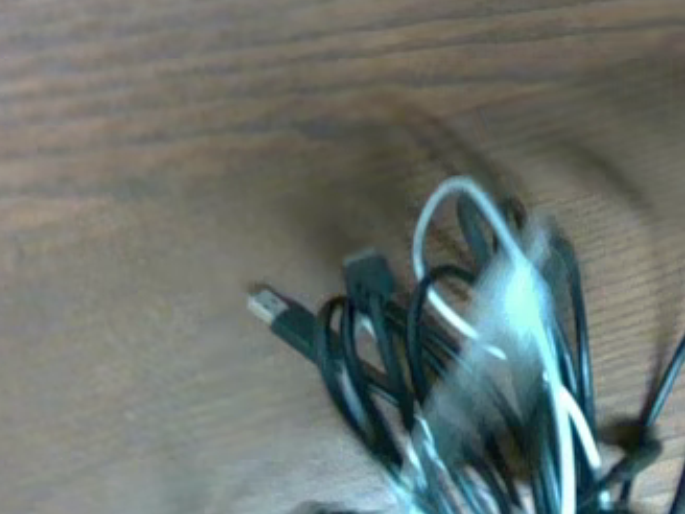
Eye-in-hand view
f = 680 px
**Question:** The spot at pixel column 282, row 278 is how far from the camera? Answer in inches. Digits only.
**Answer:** 11.2

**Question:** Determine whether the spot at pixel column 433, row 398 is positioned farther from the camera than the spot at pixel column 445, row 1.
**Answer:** no

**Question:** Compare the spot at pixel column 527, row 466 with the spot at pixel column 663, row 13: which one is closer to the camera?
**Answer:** spot at pixel column 527, row 466

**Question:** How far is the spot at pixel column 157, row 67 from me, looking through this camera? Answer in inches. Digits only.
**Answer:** 12.0

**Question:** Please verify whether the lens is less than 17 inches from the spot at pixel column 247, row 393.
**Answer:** yes

